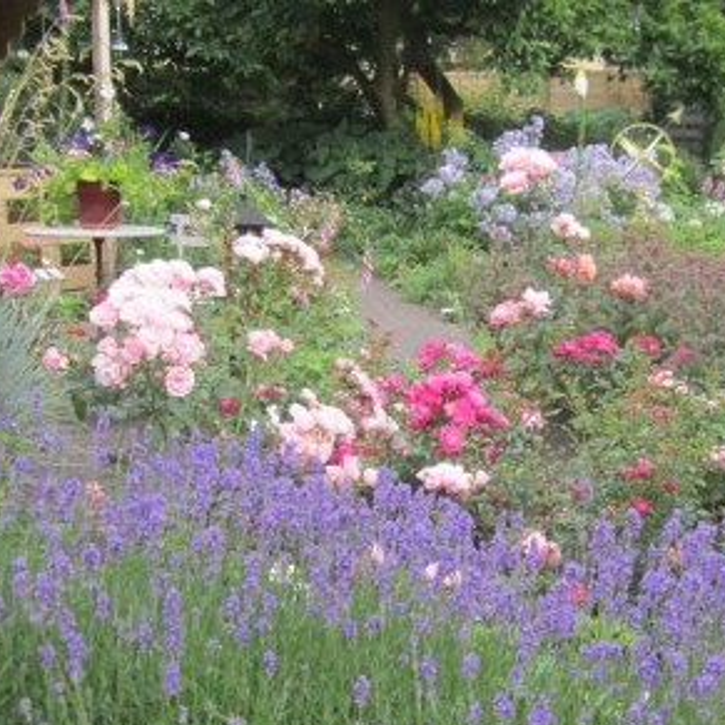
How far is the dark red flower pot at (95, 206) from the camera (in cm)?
694.9
